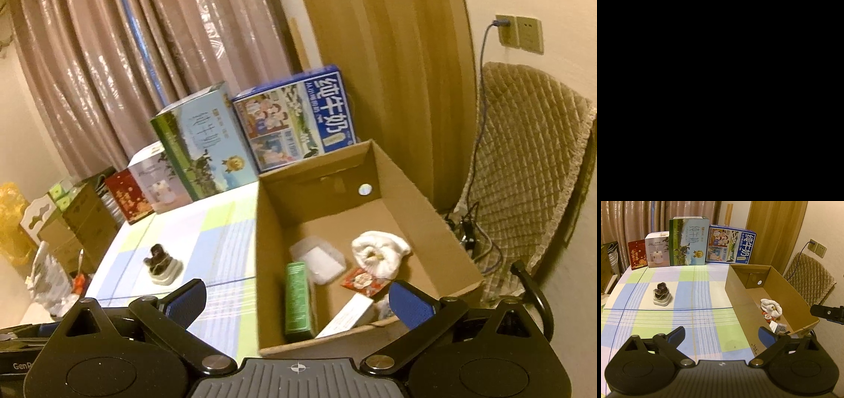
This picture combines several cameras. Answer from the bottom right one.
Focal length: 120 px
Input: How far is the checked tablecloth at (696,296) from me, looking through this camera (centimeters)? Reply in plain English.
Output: In this image, the depth of the checked tablecloth at (696,296) is roughly 47.8 cm.
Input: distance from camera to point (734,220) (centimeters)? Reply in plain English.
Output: Point (734,220) has a depth from the camera of 82.7 cm.
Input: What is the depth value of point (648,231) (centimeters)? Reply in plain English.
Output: The distance between the lens and point (648,231) is 108.4 cm.
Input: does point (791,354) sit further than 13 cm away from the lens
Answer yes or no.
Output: no
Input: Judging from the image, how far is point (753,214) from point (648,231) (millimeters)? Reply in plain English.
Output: The Euclidean distance from point (753,214) to point (648,231) measures 1236 mm.
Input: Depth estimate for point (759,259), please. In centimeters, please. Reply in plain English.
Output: Point (759,259) has a depth from the camera of 86.4 cm.
